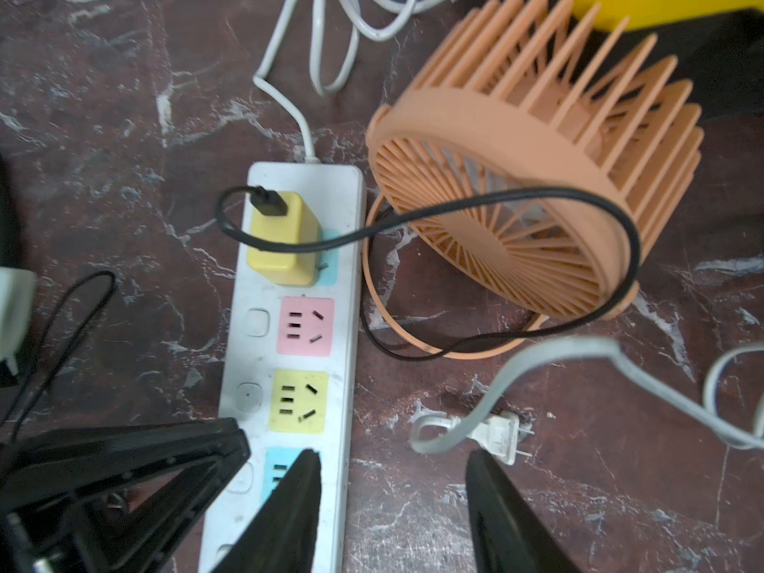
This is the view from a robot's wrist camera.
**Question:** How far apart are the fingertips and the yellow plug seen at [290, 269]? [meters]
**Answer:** ~0.105m

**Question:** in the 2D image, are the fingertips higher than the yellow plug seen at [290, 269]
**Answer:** no

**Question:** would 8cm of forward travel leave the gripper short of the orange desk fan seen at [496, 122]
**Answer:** no

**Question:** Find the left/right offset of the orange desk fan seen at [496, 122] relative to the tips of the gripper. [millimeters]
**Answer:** 31mm right

